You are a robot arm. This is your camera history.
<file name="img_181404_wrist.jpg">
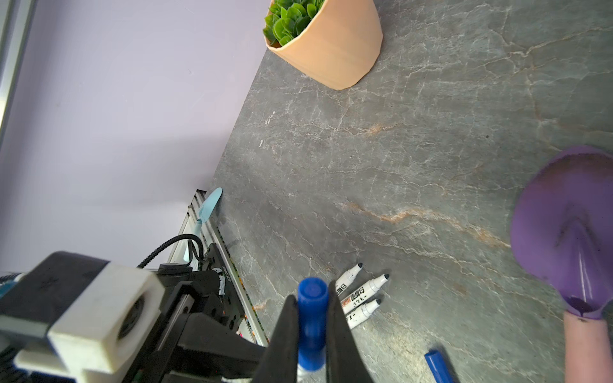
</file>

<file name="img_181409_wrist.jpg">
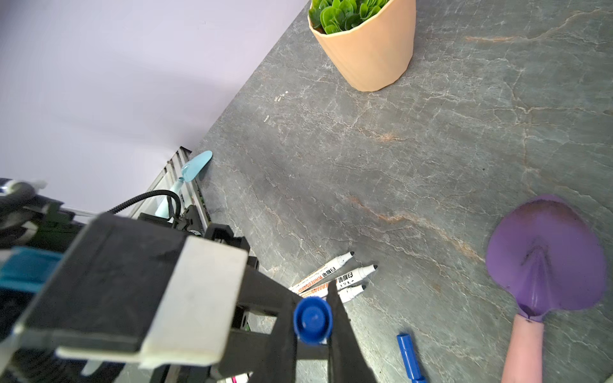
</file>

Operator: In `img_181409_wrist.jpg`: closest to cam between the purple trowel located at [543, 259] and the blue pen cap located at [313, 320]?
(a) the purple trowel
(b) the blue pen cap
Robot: (b) the blue pen cap
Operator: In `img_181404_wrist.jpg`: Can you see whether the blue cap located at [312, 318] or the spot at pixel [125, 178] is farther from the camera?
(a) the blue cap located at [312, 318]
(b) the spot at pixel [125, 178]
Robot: (b) the spot at pixel [125, 178]
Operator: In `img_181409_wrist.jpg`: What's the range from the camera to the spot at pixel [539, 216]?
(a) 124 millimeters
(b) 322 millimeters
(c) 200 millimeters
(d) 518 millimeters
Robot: (c) 200 millimeters
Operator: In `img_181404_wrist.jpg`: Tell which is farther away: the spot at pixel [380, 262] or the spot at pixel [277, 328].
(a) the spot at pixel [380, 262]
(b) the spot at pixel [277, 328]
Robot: (a) the spot at pixel [380, 262]
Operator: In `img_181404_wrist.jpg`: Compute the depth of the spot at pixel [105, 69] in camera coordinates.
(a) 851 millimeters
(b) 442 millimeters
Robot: (b) 442 millimeters
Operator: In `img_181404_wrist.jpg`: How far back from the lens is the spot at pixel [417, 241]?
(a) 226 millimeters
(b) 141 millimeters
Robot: (a) 226 millimeters
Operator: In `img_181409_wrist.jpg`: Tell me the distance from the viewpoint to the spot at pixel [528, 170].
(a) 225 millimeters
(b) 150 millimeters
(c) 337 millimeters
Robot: (a) 225 millimeters
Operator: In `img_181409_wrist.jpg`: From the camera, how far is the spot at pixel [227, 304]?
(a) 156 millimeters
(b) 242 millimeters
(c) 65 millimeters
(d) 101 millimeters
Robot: (c) 65 millimeters
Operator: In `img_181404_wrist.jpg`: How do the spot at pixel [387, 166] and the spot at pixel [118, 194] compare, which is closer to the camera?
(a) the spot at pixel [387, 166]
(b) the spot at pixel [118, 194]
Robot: (a) the spot at pixel [387, 166]
